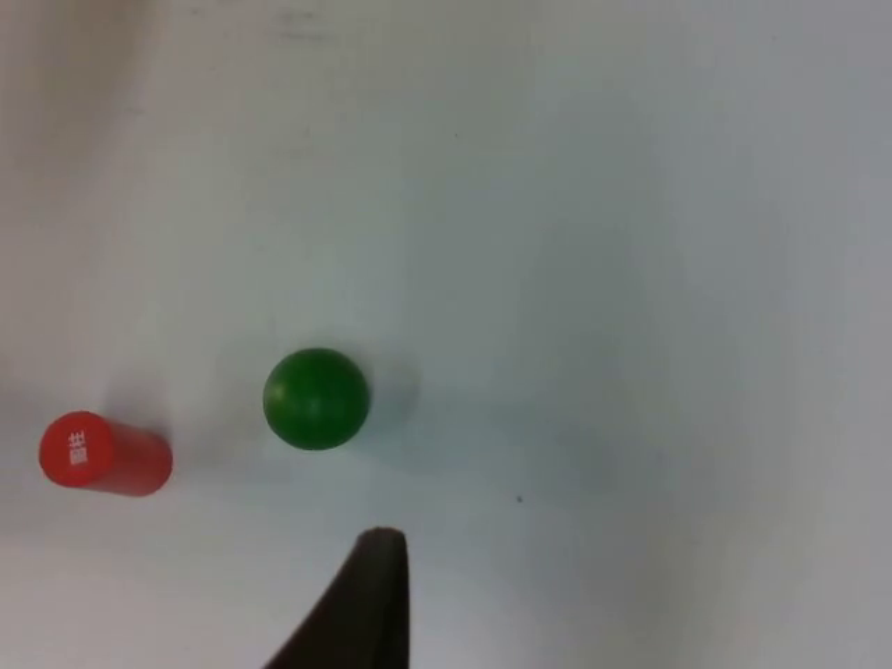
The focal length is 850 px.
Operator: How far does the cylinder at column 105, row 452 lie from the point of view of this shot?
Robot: 31.9 centimetres
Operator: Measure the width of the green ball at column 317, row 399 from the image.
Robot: 4.4 centimetres
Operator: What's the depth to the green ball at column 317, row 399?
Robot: 34.2 centimetres
